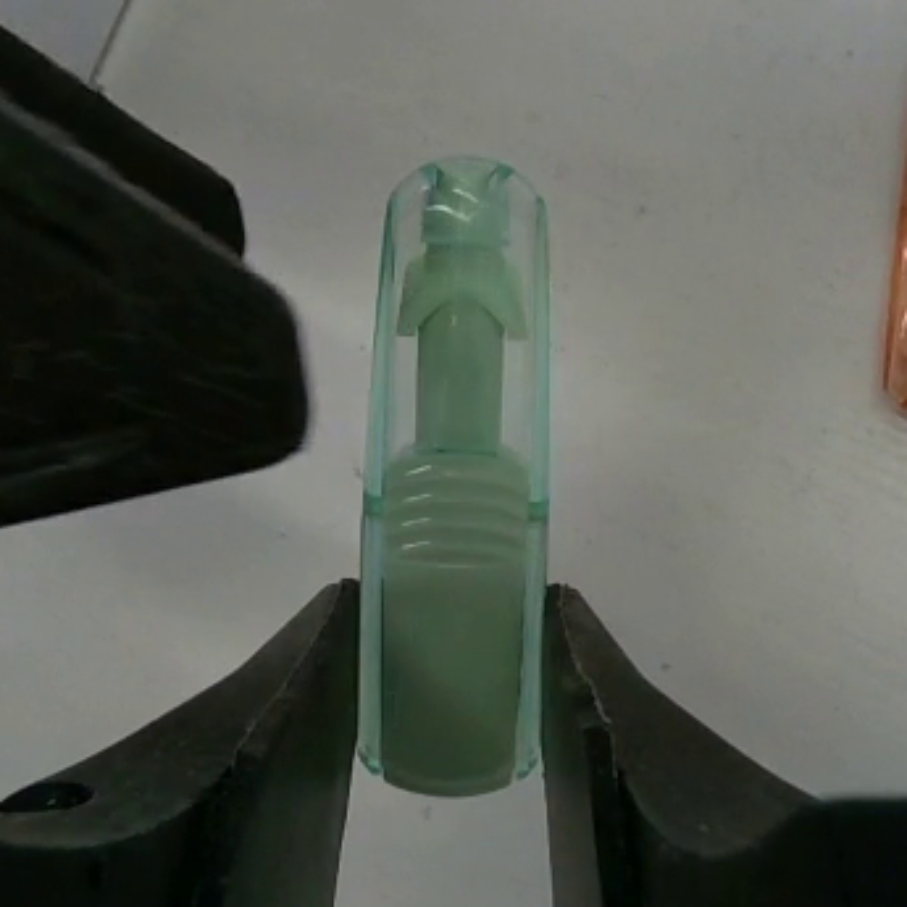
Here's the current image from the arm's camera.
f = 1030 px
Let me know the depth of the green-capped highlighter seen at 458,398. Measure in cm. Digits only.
13.0
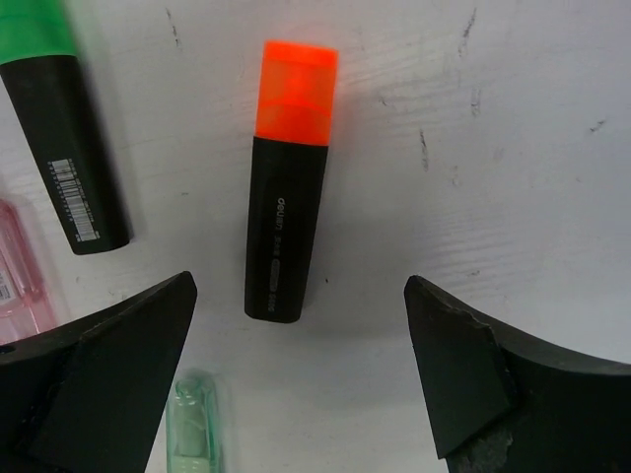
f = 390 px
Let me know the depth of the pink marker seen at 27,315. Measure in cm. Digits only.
16.9
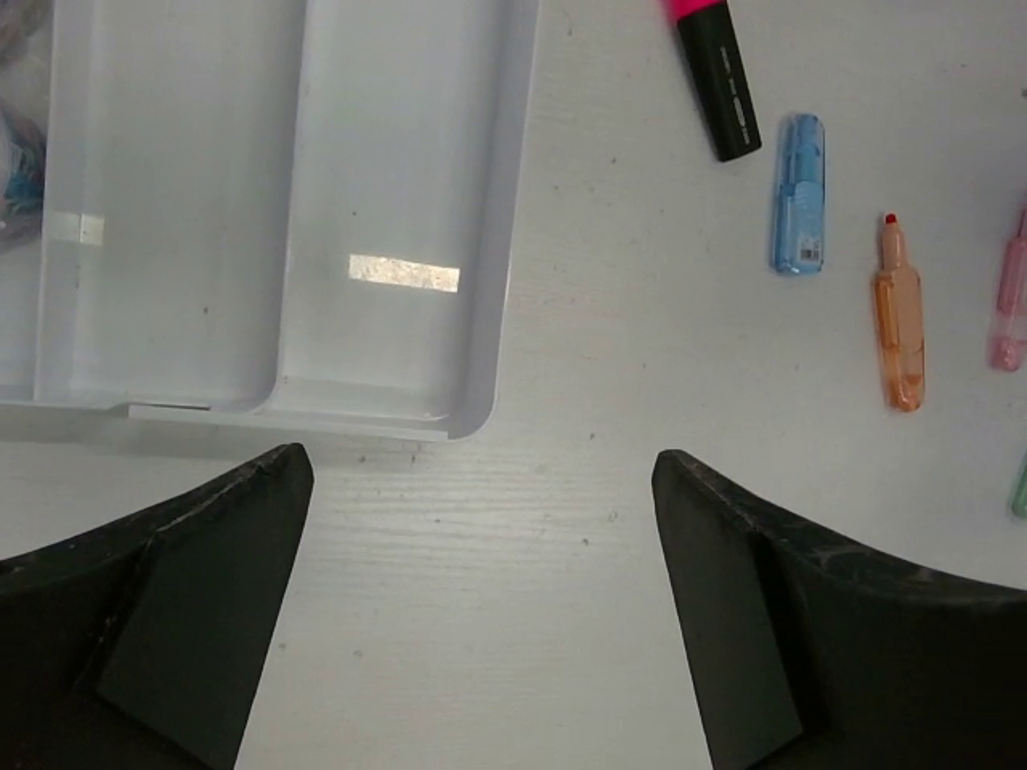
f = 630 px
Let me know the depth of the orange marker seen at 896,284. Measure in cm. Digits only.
36.0
